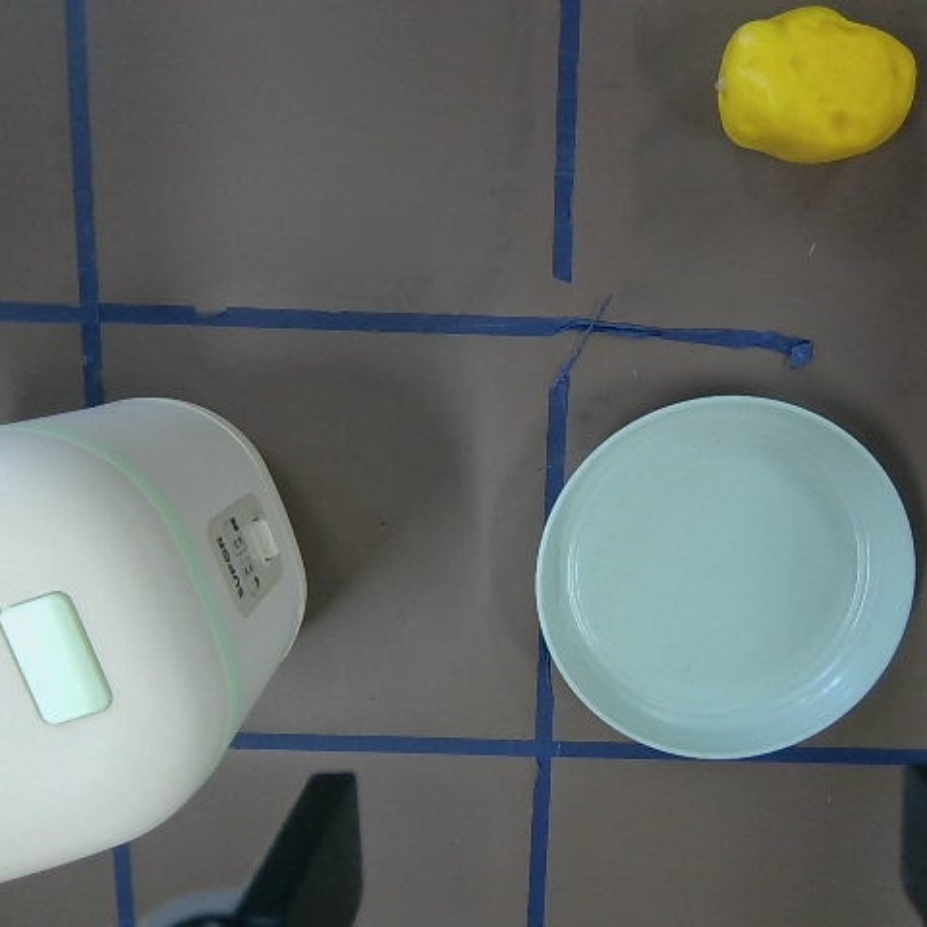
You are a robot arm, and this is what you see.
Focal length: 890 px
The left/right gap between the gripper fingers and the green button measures 19 centimetres left.
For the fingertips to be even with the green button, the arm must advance 14 centimetres.
